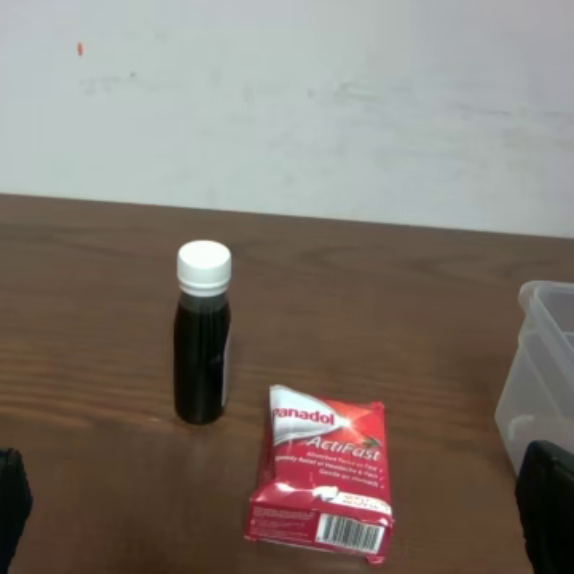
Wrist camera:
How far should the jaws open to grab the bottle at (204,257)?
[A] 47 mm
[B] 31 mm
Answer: B
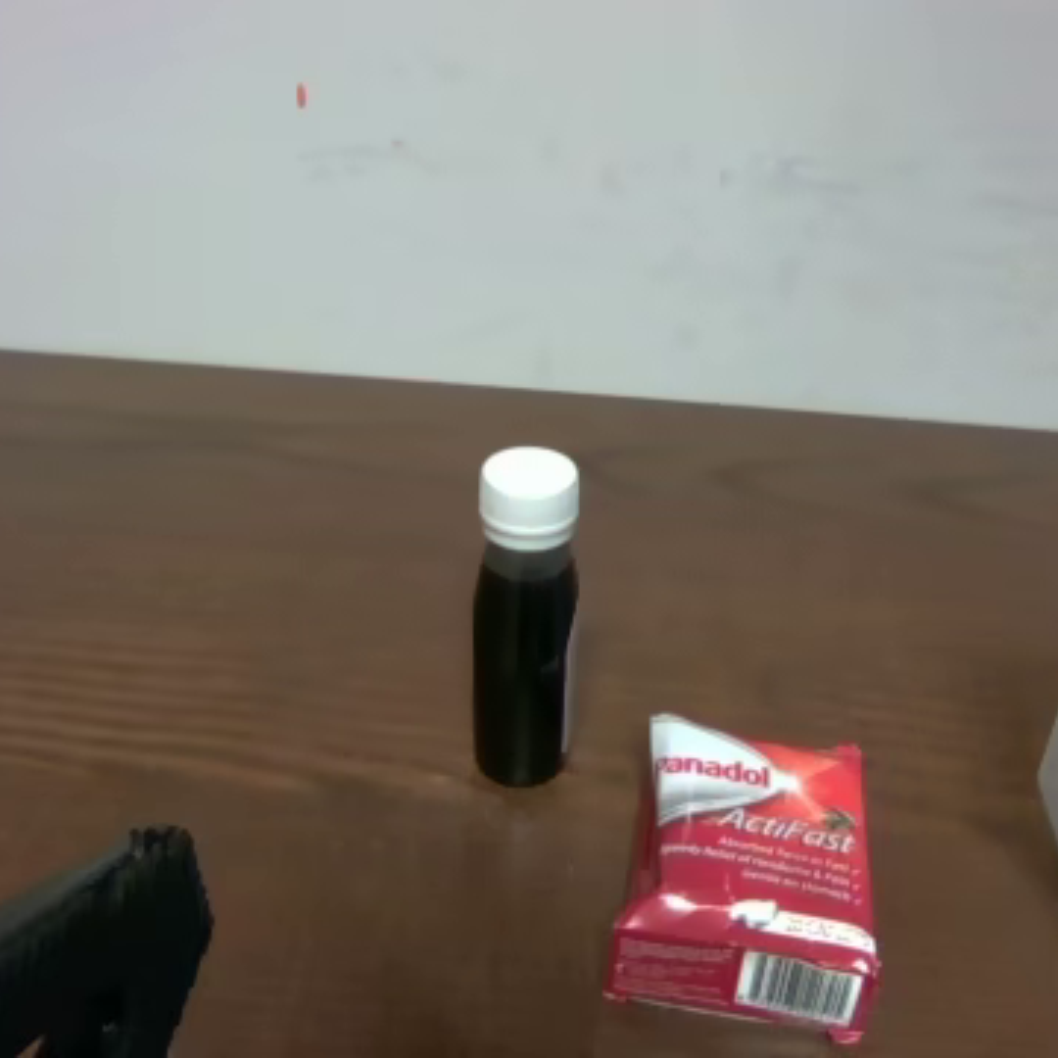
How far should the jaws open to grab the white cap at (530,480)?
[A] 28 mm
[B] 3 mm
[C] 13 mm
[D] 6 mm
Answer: A
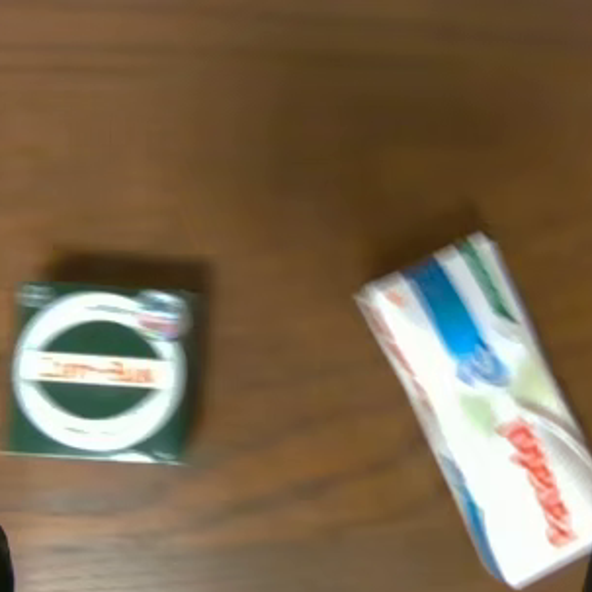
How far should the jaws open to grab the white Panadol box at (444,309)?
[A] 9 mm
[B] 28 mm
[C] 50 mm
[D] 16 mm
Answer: C
